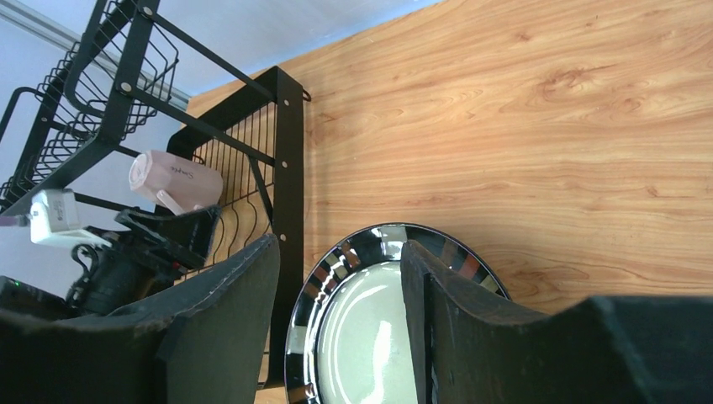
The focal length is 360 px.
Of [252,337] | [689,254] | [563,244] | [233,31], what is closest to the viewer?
[252,337]

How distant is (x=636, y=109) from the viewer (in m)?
0.288

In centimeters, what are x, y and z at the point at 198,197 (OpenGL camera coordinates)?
(-22.8, 0.4, -53.0)

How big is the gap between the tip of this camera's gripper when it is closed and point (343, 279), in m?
0.207

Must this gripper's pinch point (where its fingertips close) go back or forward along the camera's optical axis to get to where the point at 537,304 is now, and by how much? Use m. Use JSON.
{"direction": "forward", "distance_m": 0.139}

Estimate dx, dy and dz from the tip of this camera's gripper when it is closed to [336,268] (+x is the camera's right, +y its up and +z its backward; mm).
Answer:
(-10, -48, -202)

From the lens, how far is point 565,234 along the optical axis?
291 mm

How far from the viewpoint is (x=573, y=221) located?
29.0 centimetres

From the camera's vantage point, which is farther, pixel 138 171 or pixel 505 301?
pixel 138 171

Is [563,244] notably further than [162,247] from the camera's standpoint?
No

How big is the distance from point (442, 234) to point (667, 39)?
0.242 m

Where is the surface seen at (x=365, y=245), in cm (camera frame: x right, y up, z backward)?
(1.2, -4.2, -33.3)

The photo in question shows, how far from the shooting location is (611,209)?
0.277 m

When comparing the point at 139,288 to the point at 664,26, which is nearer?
the point at 664,26

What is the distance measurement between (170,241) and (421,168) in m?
0.286

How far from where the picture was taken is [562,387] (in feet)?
0.123

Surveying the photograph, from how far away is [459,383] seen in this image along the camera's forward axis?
64 millimetres

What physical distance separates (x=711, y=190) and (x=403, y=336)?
244mm

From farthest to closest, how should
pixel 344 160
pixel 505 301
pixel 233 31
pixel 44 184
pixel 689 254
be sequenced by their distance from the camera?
pixel 233 31 > pixel 344 160 > pixel 44 184 > pixel 689 254 > pixel 505 301

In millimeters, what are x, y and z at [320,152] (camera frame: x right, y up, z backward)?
(-44, 65, -498)

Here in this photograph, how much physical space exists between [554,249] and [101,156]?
1.300ft

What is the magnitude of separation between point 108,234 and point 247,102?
0.286m

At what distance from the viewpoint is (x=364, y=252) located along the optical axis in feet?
1.096

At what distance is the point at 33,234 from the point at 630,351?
0.455m

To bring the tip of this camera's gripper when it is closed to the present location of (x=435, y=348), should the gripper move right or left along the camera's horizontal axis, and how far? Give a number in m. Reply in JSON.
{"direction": "right", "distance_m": 0.024}

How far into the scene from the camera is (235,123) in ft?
2.069

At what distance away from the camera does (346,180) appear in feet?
1.486
